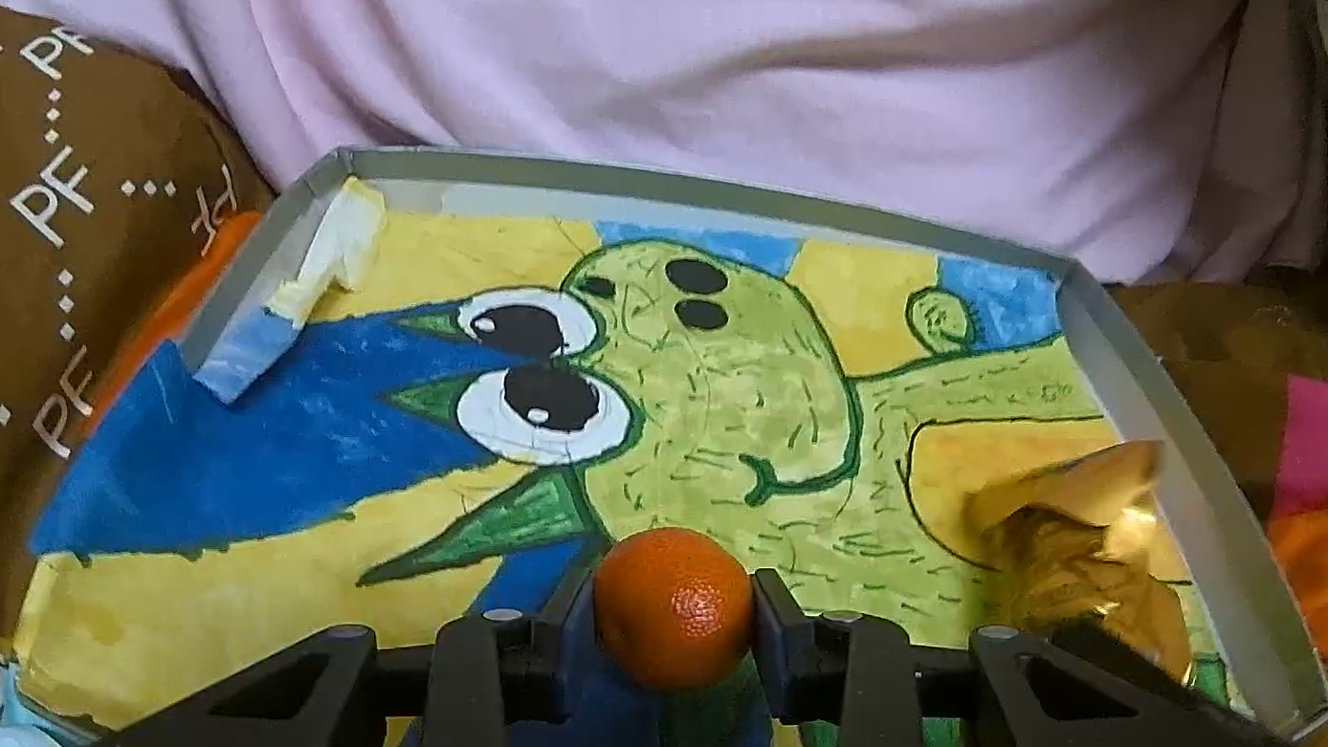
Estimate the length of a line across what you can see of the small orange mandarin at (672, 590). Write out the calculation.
Actual size ≈ 3.2 cm
Opposite edges: (668, 528), (679, 690)
Apparent size = √((679 - 668)² + (690 - 528)²) = 162 px
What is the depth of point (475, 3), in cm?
25.6
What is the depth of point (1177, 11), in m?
0.289
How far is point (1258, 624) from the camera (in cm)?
17.8
